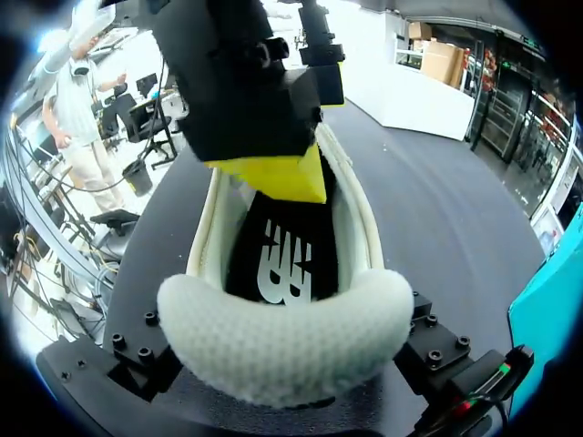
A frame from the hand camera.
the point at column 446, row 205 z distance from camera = 19.2 centimetres.
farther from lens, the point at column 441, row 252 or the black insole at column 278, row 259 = The point at column 441, row 252.
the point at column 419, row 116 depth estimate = 32.9 centimetres.
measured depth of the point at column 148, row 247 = 15.6 centimetres.
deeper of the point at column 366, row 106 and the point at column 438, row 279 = The point at column 366, row 106.
